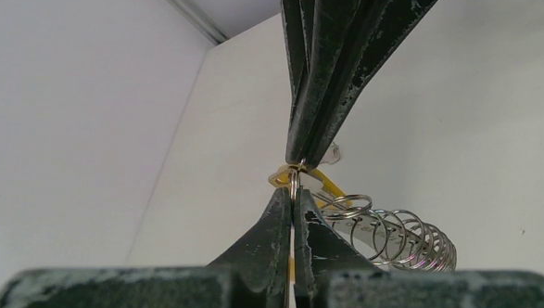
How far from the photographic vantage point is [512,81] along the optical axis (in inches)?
15.75

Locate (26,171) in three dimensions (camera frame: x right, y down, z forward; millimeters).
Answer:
(-373, 26, 631)

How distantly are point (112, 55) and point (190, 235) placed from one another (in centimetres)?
38.6

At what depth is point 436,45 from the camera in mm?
496

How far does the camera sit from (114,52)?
0.78 meters

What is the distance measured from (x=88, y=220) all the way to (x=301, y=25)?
628 mm

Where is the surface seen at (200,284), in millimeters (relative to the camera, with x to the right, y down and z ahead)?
(-6, 11, 34)

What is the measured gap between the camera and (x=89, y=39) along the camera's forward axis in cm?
74.8

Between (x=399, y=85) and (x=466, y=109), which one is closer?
(x=466, y=109)

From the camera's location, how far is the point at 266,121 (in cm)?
65.4

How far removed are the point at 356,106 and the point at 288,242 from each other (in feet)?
1.51

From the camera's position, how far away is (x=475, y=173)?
1.236 feet

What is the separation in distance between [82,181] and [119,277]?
722mm

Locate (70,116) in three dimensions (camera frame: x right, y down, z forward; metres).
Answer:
(-0.339, -0.064, 0.698)

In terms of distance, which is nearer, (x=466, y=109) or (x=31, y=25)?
(x=466, y=109)

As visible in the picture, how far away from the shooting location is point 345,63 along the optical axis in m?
0.14

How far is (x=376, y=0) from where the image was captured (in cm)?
12.4

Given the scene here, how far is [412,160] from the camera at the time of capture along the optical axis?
0.43 m

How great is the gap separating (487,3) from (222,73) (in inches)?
20.74

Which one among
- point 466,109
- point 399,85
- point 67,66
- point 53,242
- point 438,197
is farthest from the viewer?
point 67,66

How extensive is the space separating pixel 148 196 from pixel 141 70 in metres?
0.25

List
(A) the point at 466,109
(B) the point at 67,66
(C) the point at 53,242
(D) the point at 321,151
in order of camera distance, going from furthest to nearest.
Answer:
(B) the point at 67,66 > (C) the point at 53,242 > (A) the point at 466,109 > (D) the point at 321,151

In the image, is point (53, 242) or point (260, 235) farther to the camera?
point (53, 242)
